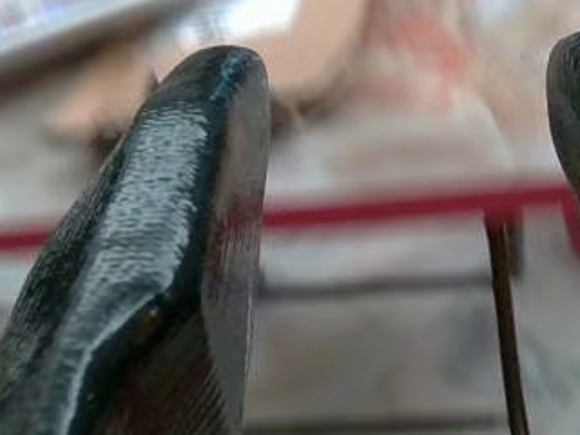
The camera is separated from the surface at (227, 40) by 41 cm.
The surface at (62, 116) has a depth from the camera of 40 cm.
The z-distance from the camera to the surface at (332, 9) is 41 cm.
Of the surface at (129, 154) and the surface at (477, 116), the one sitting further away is the surface at (477, 116).
